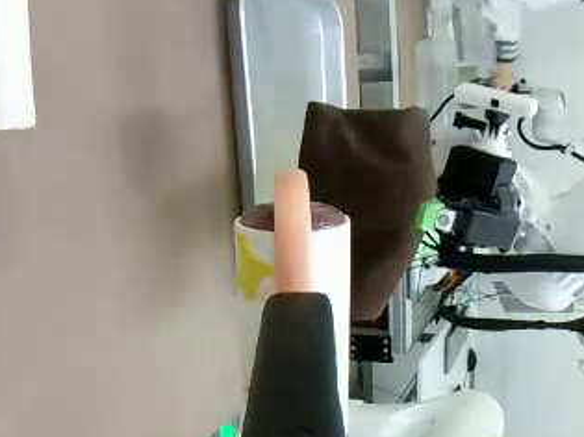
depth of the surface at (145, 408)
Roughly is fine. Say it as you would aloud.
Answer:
two feet
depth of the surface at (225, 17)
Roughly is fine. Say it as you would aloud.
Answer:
two feet
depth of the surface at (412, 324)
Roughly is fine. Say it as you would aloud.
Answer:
seven feet
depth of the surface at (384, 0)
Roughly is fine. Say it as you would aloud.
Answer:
six feet
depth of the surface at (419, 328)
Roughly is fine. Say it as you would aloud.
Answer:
seven feet
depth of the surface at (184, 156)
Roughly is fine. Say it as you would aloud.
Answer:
two feet
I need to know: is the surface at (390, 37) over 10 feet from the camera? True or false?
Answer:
false
